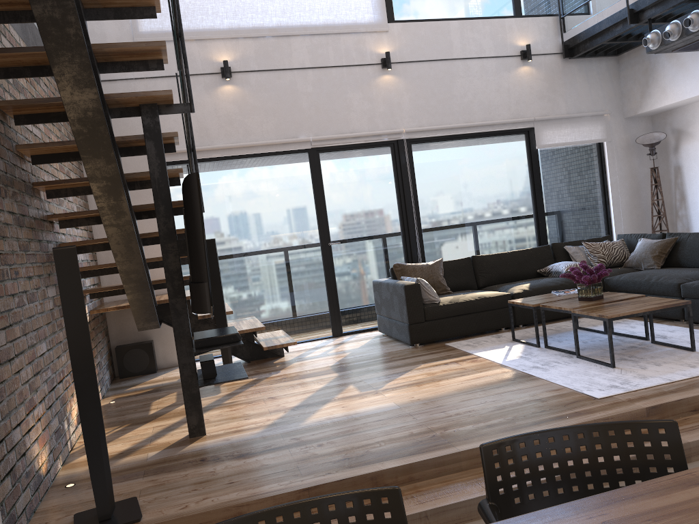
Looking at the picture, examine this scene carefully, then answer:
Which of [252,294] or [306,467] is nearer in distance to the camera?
[306,467]

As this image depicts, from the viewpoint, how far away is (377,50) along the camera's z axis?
21.5 feet

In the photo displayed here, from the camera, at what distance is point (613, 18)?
6.29 meters

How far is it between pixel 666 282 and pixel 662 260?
83cm

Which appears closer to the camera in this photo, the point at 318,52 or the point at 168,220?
the point at 168,220

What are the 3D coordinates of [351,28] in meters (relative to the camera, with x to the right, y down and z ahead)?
(0.02, -2.58, 6.45)

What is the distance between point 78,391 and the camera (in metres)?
2.55

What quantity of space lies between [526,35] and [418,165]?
6.57 ft

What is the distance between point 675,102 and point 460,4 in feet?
8.53

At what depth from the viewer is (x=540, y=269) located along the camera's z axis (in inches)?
256

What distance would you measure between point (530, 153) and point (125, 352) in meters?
4.97

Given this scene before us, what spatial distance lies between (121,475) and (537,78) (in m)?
6.12

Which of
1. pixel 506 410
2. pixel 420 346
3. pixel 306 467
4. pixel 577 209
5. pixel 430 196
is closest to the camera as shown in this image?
pixel 306 467

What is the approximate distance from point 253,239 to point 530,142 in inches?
135

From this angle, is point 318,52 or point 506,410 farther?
point 318,52

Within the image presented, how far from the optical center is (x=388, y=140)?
665 cm

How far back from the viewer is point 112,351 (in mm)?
5938

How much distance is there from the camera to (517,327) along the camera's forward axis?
18.9 feet

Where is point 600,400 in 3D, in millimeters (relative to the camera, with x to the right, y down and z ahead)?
(1395, 721, 3367)

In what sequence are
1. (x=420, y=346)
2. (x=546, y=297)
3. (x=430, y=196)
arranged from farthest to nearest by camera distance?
(x=430, y=196), (x=420, y=346), (x=546, y=297)

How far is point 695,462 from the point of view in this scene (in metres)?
2.91

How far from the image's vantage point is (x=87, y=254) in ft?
17.5

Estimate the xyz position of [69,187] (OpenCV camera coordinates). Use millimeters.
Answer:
(-1838, -547, 3971)
